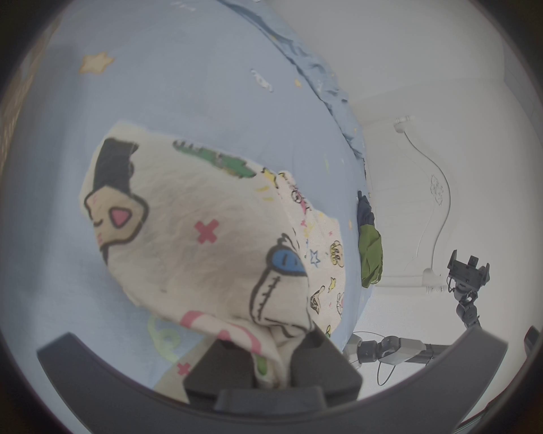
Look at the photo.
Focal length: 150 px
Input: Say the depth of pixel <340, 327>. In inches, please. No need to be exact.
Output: 13in
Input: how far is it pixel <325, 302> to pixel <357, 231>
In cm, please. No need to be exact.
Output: 49cm
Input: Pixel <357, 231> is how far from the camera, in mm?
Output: 560mm
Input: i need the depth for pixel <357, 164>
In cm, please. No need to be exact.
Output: 83cm
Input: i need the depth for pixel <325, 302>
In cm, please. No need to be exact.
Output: 17cm
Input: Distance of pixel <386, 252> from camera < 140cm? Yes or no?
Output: yes
